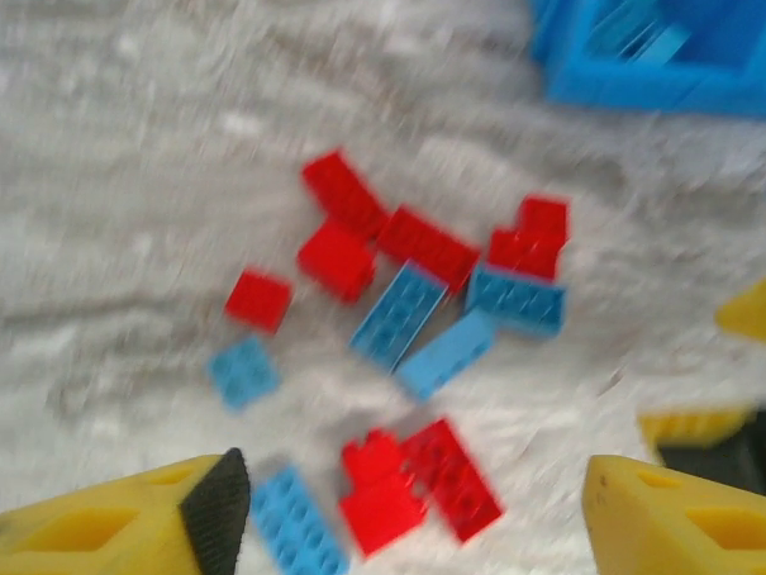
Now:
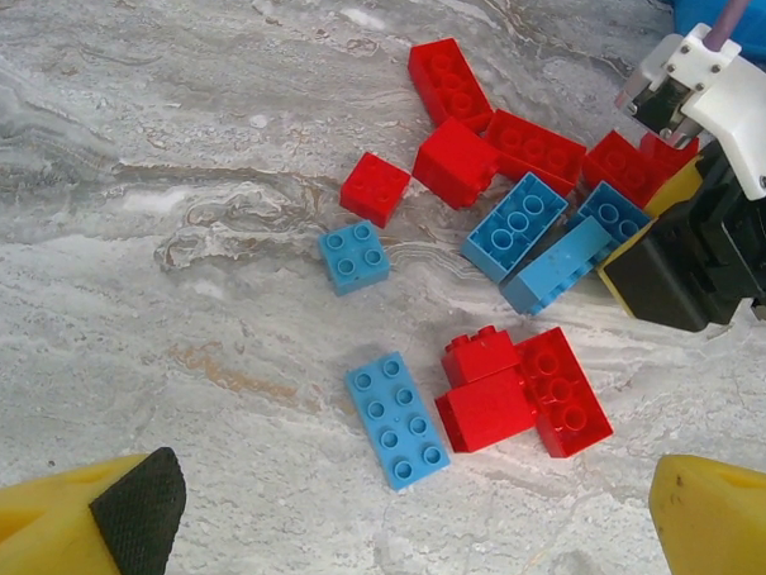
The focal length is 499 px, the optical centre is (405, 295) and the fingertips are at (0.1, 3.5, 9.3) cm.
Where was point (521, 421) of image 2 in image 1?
[412, 519]
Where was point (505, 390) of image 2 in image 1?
[395, 491]
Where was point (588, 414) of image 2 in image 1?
[481, 496]
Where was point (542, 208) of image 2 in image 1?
[422, 296]
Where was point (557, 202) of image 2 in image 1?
[437, 288]
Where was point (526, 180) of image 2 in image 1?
[405, 270]
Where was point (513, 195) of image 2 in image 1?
[393, 289]
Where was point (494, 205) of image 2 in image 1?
[376, 301]
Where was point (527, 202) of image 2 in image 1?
[407, 293]
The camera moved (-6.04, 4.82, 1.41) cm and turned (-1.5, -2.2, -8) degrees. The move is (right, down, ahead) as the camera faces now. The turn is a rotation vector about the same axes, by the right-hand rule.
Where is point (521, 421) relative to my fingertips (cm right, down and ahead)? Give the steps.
In image 1: (412, 519)
Lens distortion: small
Corrected for the turn = (412, 519) rotated by (1.5, 2.2, 8) degrees = (401, 504)
Disparity in x = 401 - 521 = -120 px
Pixels from centre = 401 - 405 = -4 px
Depth = (focal length * move right - pixels from centre * move ahead) / disparity = (499 * (-6.04) - (-4) * 1.41) / (-120) = (-3013.96 - (-5.64)) / (-120) = -3008.32 / (-120) = 25.1 cm
Right of the camera = (x - centre x) * depth / focal length = (521 - 405) * 25.1 / 499 = 5.8 cm
Down from the camera = (y - centre y) * depth / focal length = (421 - 295) * 25.1 / 499 = 6.3 cm
From the fingertips = (right, down, depth) - fingertips = (5.8, 6.3, 25.1) - (0.1, 3.5, 9.3) = (5.7, 2.8, 15.8) cm
If I closed now, would that point be between the fingertips? no
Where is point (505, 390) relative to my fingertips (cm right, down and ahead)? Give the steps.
In image 1: (395, 491)
Lens distortion: small
Corrected for the turn = (395, 491) rotated by (1.5, 2.2, 8) degrees = (388, 474)
Disparity in x = 388 - 505 = -117 px
Pixels from centre = 388 - 405 = -17 px
Depth = (focal length * move right - pixels from centre * move ahead) / disparity = (499 * (-6.04) - (-17) * 1.41) / (-117) = (-3013.96 - (-23.97)) / (-117) = -2989.99 / (-117) = 25.6 cm
Right of the camera = (x - centre x) * depth / focal length = (505 - 405) * 25.6 / 499 = 5.1 cm
Down from the camera = (y - centre y) * depth / focal length = (390 - 295) * 25.6 / 499 = 4.9 cm
From the fingertips = (right, down, depth) - fingertips = (5.1, 4.9, 25.6) - (0.1, 3.5, 9.3) = (5.0, 1.4, 16.3) cm
If I closed now, would that point be between the fingertips? no
